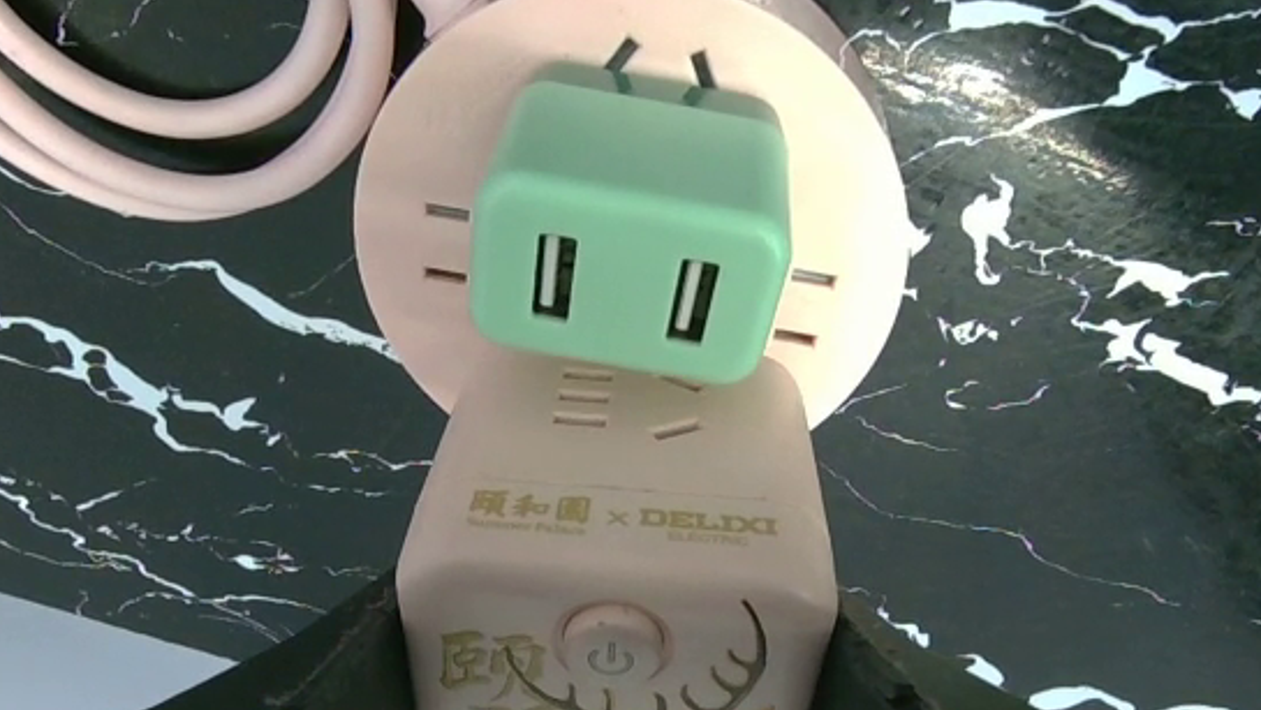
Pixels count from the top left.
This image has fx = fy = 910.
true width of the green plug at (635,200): 3.9 cm
